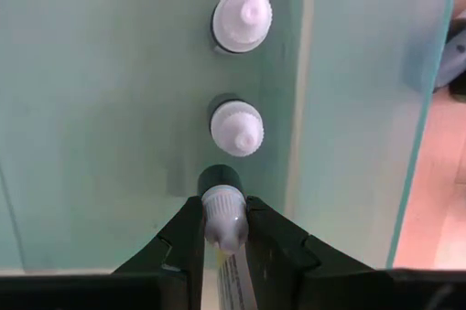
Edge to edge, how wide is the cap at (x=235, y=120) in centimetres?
1.7 cm

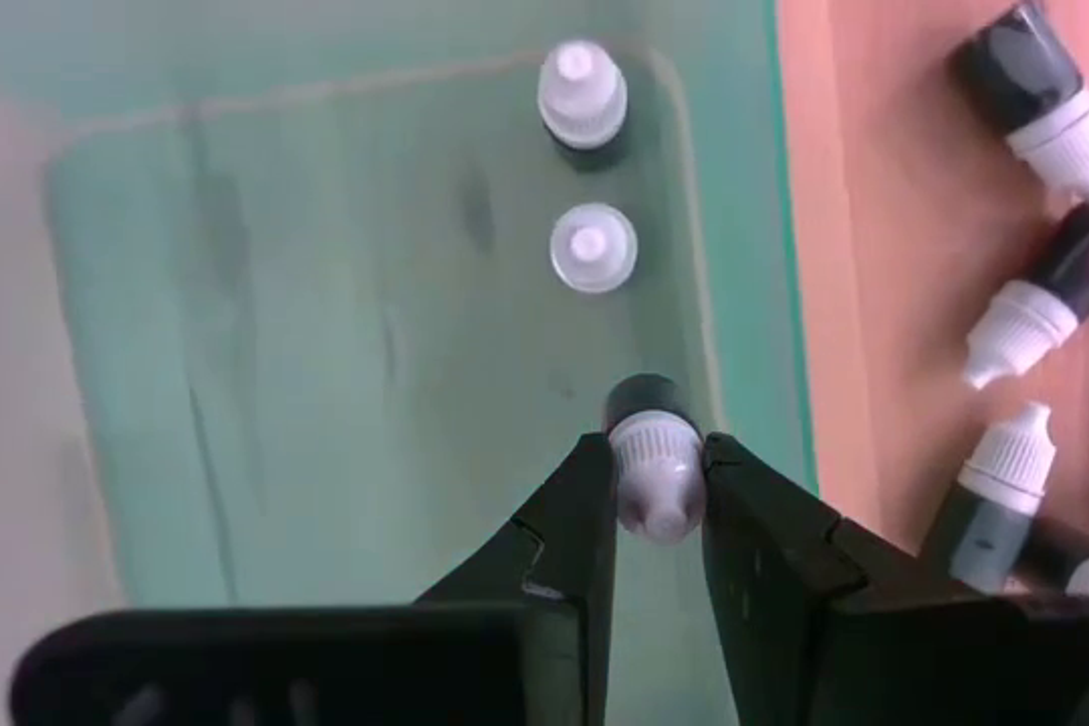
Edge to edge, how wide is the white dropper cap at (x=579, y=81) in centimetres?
1.7 cm

